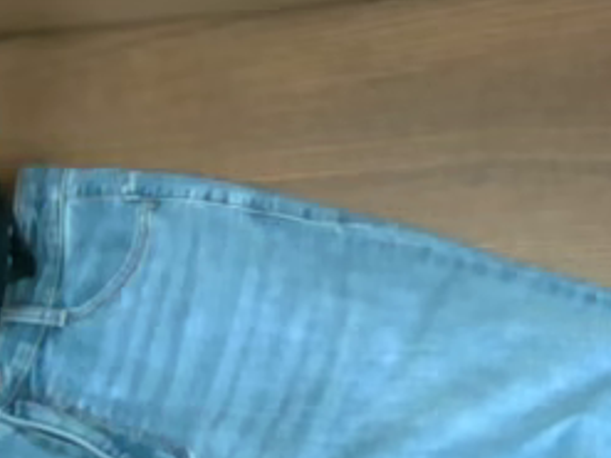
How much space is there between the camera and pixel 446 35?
63.8 cm

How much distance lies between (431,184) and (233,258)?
0.151 m

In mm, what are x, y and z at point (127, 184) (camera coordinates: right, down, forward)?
(-136, -33, 614)

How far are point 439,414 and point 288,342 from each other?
0.364 feet

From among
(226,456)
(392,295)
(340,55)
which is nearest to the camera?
(226,456)

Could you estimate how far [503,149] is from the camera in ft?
1.923

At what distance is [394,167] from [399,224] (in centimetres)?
4.7

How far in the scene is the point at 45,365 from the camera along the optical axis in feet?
1.847

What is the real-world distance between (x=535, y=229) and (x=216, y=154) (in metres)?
0.242

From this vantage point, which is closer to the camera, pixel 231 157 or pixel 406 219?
pixel 406 219

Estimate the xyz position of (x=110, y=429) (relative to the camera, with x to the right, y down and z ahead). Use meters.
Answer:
(-0.133, 0.136, 0.532)

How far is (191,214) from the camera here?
59.8 cm

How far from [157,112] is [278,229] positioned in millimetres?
151

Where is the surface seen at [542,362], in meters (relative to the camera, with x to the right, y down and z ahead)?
(0.151, 0.085, 0.511)

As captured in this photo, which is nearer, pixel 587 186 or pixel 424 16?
pixel 587 186

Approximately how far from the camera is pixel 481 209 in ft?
1.862

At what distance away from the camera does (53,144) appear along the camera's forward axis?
2.134 ft

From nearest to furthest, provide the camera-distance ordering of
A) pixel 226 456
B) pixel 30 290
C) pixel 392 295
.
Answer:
pixel 226 456 → pixel 392 295 → pixel 30 290

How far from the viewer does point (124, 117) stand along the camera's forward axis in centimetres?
65.2

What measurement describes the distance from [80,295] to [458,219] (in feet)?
0.912

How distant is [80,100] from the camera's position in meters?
0.667

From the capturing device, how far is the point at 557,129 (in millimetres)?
587

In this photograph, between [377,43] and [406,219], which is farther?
[377,43]
